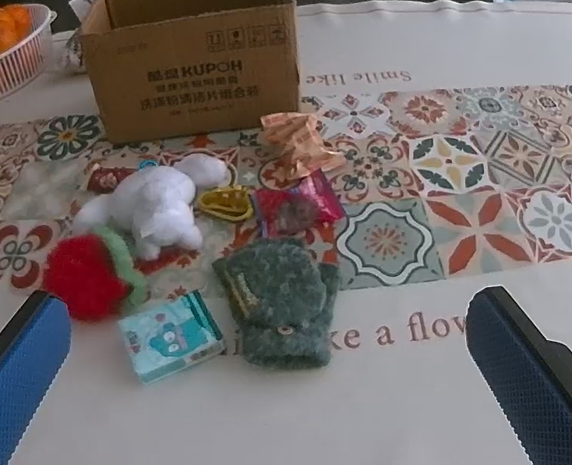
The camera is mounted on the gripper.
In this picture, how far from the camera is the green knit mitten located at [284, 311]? roughly 357 mm
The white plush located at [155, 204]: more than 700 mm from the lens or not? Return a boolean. false
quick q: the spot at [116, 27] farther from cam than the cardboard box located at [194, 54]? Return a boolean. true
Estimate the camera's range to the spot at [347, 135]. roughly 539 mm
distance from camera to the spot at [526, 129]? roughly 527 mm
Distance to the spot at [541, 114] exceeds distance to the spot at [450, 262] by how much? roughly 132 mm
